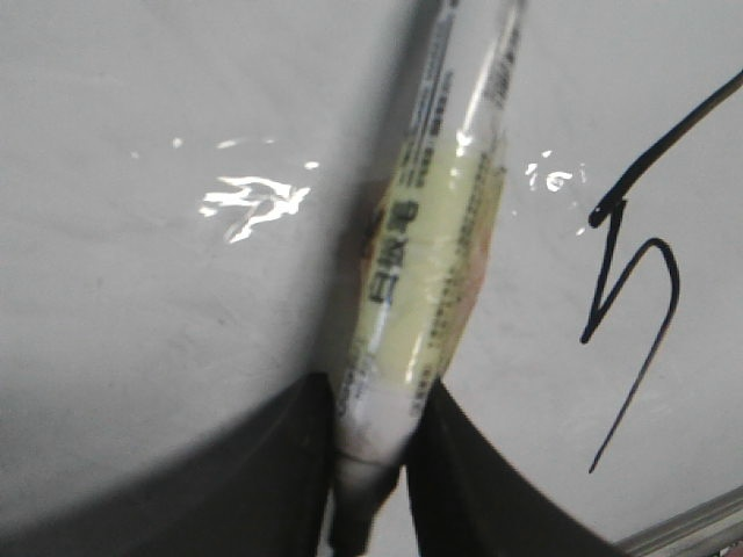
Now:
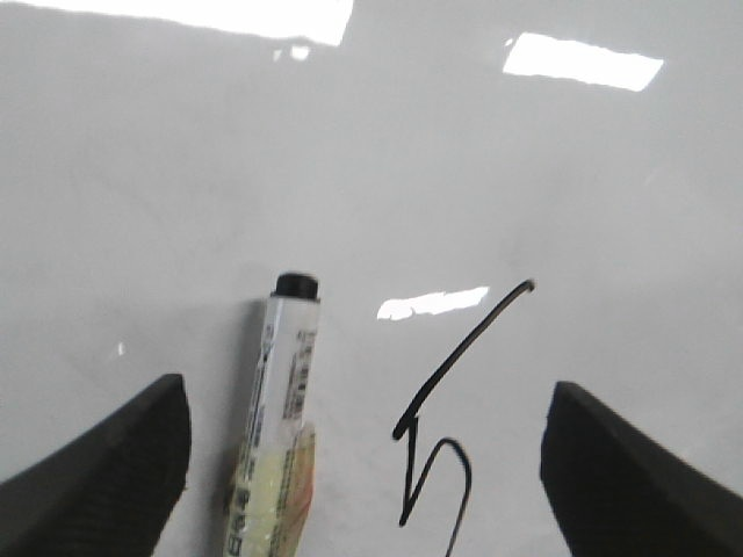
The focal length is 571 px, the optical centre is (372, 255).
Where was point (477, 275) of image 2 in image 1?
[740, 1]
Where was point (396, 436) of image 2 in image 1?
[593, 222]
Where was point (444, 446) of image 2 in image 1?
[652, 248]
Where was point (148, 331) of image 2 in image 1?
out of view
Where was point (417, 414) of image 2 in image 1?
[624, 198]
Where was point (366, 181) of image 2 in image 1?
out of view
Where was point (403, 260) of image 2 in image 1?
out of view
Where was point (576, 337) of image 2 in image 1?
out of view
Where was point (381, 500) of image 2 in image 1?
[563, 304]
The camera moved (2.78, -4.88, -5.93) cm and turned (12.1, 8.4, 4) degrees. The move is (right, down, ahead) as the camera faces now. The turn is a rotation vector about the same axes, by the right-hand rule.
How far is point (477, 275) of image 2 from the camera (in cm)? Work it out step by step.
Match in image 1: (740, 1)
Lens distortion: small
Corrected for the turn = (740, 1) rotated by (-12.1, -8.4, -4) degrees = (600, 129)
Shift in y = 129 - 275 = -146 px
Pixels from centre = 129 - 255 = -126 px
Depth = (focal length * move down - pixels from centre * move ahead) / shift = (571 * (-4.88) - (-126) * (-5.93)) / (-146) = (-2786.48 - 747.18) / (-146) = -3533.66 / (-146) = 24.2 cm
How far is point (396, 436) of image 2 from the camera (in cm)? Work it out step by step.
Match in image 1: (593, 222)
Lens distortion: small
Corrected for the turn = (593, 222) rotated by (-12.1, -8.4, -4) degrees = (504, 330)
Shift in x = 504 - 396 = 108 px
Pixels from centre = 504 - 372 = 132 px
Depth = (focal length * move right - pixels from centre * move ahead) / shift = (571 * 2.78 - 132 * (-5.93)) / 108 = (1587.38 - (-782.76)) / 108 = 2370.14 / 108 = 21.9 cm
